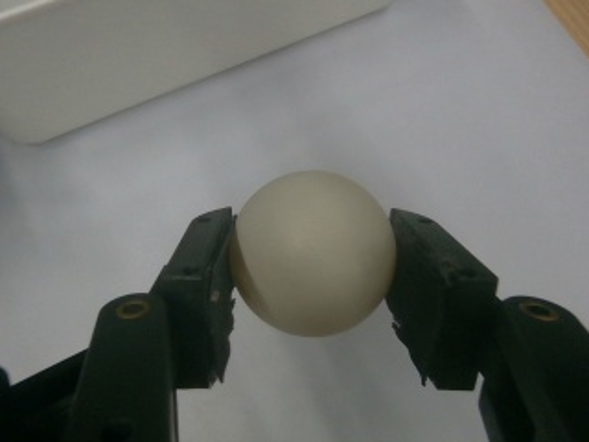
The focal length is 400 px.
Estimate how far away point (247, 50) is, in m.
0.240
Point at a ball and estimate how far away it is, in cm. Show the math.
Location: (313, 255)
Endpoints: (232, 254), (394, 254)
Size in pixels = 394 − 232 = 162 px
Actual size ≈ 3.2 cm
Depth = focal length × actual size / size in pixels = 400 × 3.2 / 162 = 7.9 cm
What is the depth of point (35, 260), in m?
0.214
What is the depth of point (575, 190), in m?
0.256
